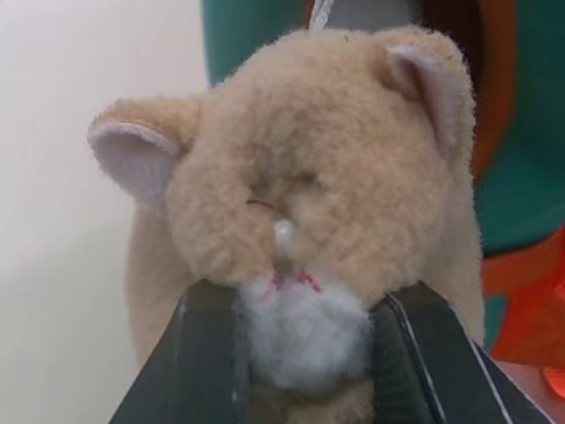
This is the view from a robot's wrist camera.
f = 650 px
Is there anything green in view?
Yes, on the right side.

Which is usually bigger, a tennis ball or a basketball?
A basketball

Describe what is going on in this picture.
A fuzzy plush animal is right in front of the camera, between two dark gripper fingers. Behind it is a plain pale surface on the left, with blurry green and orange things on the right.

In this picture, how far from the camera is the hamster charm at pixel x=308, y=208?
3.4 inches.

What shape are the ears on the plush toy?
Rounded

